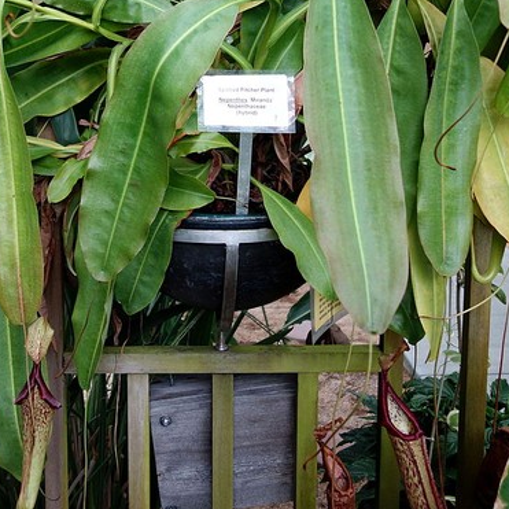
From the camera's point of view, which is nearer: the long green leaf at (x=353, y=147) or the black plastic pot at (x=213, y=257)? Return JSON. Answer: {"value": "long green leaf"}
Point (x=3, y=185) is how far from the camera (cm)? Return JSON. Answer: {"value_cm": 166.2}
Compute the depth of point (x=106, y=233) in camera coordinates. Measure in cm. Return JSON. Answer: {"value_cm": 169.3}
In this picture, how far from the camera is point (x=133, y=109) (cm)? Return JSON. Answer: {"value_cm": 169.4}
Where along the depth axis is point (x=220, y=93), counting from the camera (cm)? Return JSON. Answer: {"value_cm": 175.7}
